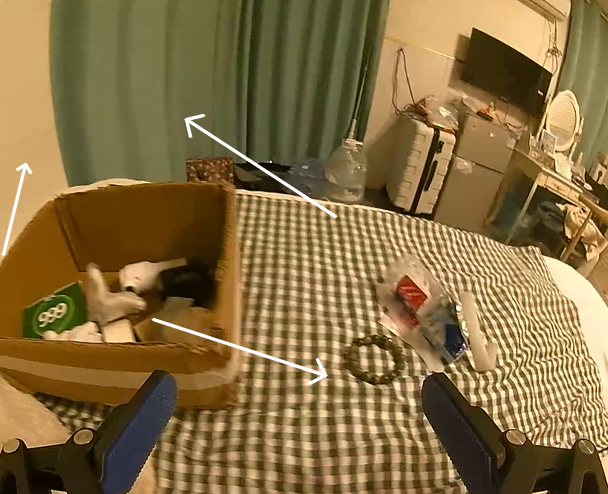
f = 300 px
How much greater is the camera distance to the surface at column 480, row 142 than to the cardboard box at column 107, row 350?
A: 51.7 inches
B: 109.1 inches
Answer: A: 51.7 inches
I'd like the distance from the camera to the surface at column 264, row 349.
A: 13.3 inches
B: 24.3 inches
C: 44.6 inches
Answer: A: 13.3 inches
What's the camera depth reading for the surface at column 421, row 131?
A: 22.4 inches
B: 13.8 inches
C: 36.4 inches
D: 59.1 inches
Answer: D: 59.1 inches
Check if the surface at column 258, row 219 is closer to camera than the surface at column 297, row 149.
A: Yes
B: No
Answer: A: Yes
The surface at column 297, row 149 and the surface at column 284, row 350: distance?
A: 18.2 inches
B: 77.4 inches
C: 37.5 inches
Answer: B: 77.4 inches
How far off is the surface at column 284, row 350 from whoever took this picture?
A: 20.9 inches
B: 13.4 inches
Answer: B: 13.4 inches
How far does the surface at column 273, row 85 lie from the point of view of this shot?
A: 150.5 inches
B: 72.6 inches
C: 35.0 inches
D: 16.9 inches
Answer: B: 72.6 inches
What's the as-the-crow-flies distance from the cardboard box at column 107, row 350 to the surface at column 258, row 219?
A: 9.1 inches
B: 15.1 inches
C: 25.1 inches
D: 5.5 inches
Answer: B: 15.1 inches
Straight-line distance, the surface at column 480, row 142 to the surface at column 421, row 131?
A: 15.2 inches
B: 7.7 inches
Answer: A: 15.2 inches
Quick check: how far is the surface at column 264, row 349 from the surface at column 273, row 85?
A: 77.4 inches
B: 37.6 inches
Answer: A: 77.4 inches
